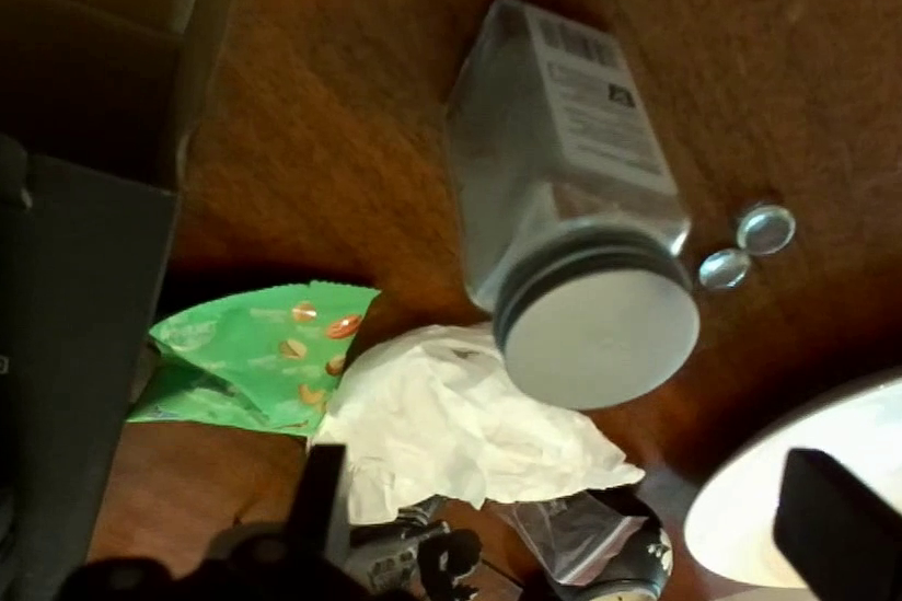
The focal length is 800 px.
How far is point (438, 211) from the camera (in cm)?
27.9
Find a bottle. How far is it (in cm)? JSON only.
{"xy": [575, 221], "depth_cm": 16.8}
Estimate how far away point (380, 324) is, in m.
0.322
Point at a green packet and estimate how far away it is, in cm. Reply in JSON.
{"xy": [254, 347], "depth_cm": 30.1}
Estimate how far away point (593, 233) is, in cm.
16.6
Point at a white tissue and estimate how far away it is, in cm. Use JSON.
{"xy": [443, 431], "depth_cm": 33.9}
